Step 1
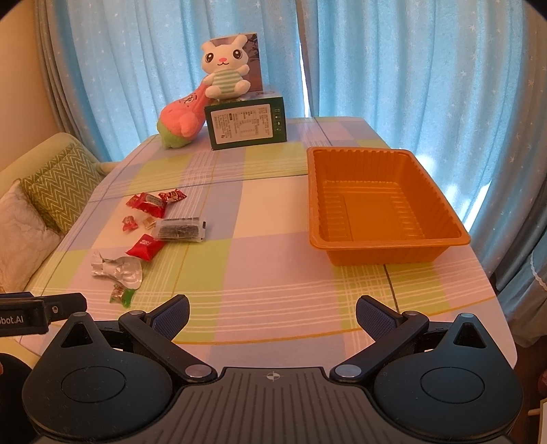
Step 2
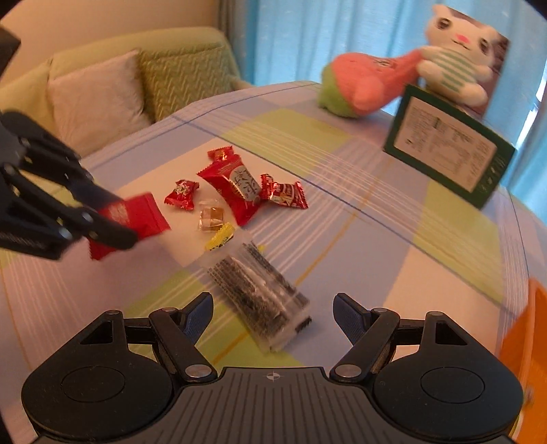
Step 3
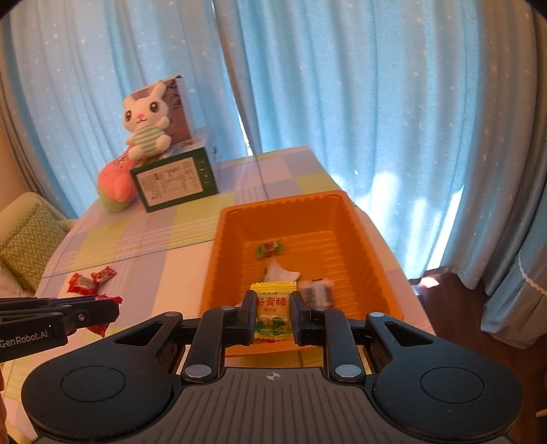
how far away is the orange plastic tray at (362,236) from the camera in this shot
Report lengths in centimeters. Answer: 33
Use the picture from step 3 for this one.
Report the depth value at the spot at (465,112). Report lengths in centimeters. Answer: 59
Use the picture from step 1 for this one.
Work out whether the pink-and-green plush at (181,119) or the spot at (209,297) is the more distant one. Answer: pink-and-green plush at (181,119)
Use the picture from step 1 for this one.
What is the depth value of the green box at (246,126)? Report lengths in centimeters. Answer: 62
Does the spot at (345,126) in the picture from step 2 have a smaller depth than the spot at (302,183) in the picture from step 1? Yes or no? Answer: Yes
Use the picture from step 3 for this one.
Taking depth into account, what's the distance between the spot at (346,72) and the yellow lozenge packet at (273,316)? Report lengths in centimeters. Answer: 79
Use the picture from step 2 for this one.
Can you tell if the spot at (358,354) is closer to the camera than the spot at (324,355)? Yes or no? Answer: Yes
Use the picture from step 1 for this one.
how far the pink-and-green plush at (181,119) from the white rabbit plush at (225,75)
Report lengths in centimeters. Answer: 18
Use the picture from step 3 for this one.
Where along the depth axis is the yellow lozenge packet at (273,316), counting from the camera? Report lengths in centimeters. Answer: 13
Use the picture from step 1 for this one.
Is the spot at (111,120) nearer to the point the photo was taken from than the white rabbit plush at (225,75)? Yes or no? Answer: No
